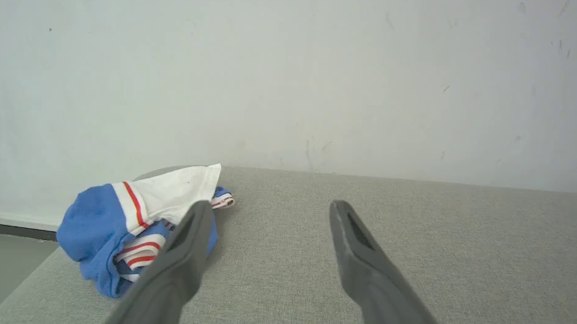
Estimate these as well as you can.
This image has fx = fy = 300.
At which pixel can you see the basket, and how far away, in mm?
Not in frame.
